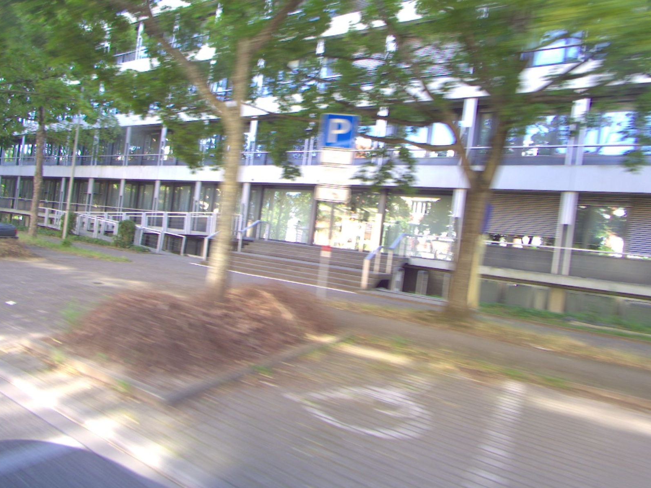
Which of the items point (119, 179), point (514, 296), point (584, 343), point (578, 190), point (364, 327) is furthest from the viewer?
point (119, 179)

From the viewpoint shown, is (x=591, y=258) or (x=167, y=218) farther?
(x=167, y=218)

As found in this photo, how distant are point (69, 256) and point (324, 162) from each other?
36.8 ft

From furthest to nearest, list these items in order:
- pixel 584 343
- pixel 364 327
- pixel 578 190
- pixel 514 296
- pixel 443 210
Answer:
pixel 443 210, pixel 514 296, pixel 578 190, pixel 584 343, pixel 364 327

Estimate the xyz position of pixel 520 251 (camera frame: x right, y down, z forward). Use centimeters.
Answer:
(777, 30, 1636)

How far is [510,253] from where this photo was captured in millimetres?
16534

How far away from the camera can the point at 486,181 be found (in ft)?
27.1

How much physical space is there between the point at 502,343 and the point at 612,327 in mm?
5224

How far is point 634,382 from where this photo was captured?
5662mm

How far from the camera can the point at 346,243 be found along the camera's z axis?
25188 mm

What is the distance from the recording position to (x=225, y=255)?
18.1 ft

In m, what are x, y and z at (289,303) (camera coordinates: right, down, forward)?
(-0.59, 0.92, 6.42)

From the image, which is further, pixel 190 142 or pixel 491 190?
pixel 190 142

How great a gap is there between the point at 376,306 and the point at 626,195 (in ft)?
36.0

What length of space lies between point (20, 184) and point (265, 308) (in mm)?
39628

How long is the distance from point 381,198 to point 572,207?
7668 millimetres

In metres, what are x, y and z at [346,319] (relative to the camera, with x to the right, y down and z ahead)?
(0.40, 1.42, 7.85)

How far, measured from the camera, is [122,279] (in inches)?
387

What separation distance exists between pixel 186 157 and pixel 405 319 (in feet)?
22.6

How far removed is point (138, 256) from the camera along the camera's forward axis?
1721 cm

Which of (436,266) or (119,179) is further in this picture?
(119,179)

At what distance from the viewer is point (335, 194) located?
7015 mm

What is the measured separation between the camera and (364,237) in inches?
724
